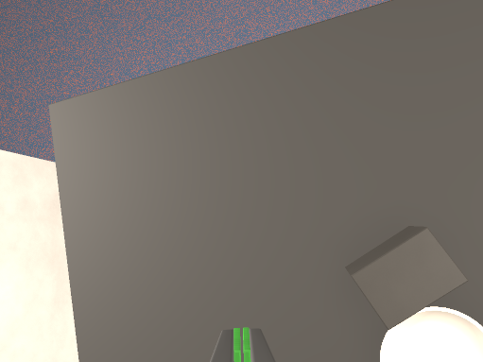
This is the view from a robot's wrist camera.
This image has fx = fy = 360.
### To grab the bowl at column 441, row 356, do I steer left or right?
right

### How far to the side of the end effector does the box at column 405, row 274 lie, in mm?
126mm right

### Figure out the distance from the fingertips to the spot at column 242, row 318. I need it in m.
about 0.22m

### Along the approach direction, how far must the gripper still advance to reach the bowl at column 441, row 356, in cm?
about 15cm

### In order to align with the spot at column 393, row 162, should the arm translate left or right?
right

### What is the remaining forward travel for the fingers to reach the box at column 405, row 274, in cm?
about 12cm

